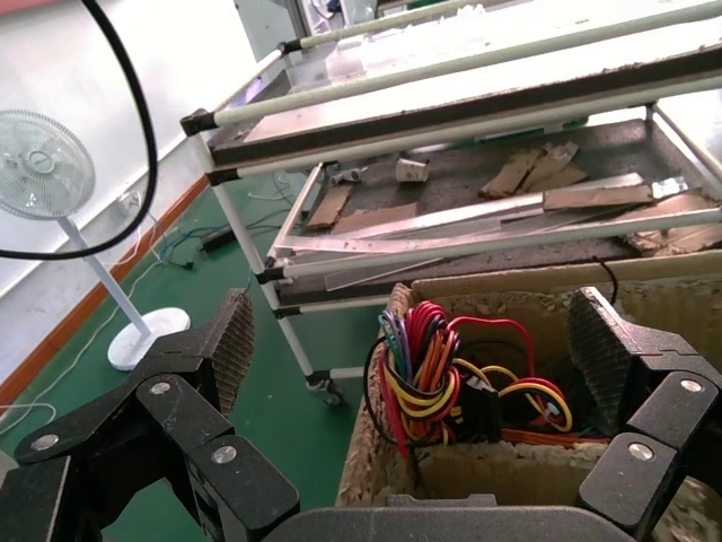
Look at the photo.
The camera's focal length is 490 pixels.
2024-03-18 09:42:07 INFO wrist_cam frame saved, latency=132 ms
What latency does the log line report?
132 ms

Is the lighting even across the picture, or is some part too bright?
The top right of the picture is washed out by bright light, while the rest is easier to see.

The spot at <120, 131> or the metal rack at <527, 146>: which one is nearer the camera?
metal rack at <527, 146>

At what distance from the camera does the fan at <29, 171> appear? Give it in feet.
5.0

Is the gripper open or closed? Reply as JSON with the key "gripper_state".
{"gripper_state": "open"}

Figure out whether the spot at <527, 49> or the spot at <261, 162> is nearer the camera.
spot at <527, 49>

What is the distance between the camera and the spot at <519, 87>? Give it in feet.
2.9

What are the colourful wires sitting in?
A cardboard box

